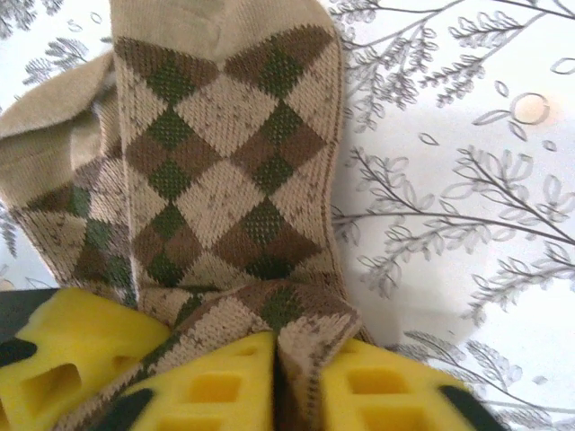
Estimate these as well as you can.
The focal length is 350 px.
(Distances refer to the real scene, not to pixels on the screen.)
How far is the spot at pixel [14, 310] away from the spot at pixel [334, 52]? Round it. around 4 inches
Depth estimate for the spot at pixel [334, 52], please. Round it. around 4 inches
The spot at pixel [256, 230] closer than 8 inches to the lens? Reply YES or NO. YES
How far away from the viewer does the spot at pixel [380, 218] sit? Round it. around 4 inches
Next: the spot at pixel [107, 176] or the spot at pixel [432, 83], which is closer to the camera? the spot at pixel [432, 83]
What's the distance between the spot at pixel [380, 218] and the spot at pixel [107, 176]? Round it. around 4 inches
